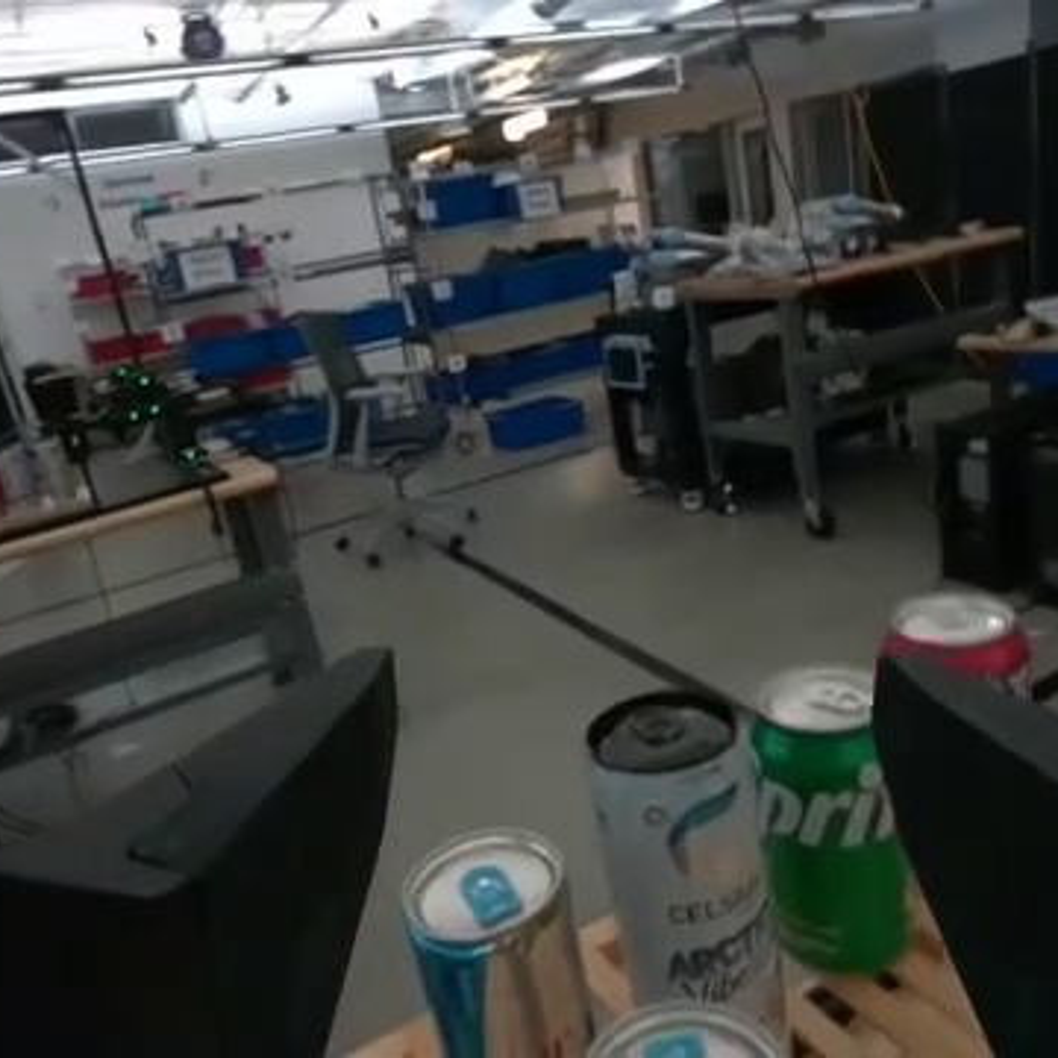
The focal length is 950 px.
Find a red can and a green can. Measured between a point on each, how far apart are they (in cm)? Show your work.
Red can: at (956, 627), depth ≈ 43.6 cm
Green can: at (833, 841), depth ≈ 38.1 cm
Offset in the image plane ≈ 10.8 cm
Depth offset = 43.6 − 38.1 = 5.5 cm
Total distance = √(offset in the image plane² + depth offset²) = √(10.8² + 5.5²) = 12.1 cm
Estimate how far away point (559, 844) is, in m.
2.245
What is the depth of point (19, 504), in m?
2.470
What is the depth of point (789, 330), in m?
3.605
